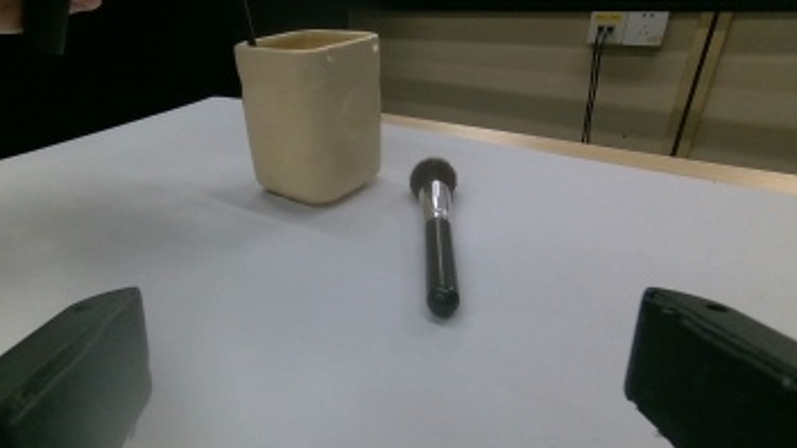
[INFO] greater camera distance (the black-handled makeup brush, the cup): The cup
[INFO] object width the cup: 9.7 cm
